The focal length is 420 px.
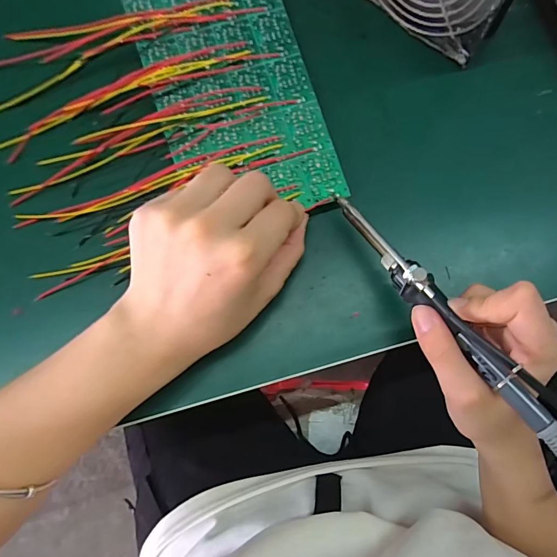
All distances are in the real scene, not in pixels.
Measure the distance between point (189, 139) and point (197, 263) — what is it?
11.8 centimetres

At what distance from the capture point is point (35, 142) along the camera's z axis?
0.31m

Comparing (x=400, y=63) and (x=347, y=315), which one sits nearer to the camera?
(x=347, y=315)

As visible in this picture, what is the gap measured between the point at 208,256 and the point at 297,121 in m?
0.14

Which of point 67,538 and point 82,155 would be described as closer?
point 82,155

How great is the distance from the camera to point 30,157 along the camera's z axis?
1.014ft

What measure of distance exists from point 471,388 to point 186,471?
337 mm

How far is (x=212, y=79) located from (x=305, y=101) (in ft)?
0.21

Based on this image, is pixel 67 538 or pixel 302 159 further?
pixel 67 538

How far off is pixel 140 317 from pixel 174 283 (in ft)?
0.10

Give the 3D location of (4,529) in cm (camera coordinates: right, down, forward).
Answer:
(-14.1, 13.3, 23.0)

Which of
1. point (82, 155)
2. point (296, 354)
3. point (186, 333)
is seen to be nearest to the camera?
point (186, 333)

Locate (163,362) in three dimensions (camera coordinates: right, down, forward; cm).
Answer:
(-6.0, 4.7, 23.5)

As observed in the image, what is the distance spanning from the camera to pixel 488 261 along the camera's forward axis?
27.9 cm

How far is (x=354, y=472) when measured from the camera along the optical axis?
1.286 feet

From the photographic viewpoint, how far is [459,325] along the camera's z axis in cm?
21.1

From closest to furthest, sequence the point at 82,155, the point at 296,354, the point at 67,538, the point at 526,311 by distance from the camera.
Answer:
the point at 526,311 → the point at 296,354 → the point at 82,155 → the point at 67,538

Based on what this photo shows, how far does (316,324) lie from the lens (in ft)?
0.90

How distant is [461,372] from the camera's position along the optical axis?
209 mm

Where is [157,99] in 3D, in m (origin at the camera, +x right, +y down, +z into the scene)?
(-0.075, -0.114, 0.304)

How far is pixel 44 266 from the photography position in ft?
0.98

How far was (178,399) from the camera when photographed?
26.4cm

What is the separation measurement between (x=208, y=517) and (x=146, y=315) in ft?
0.84
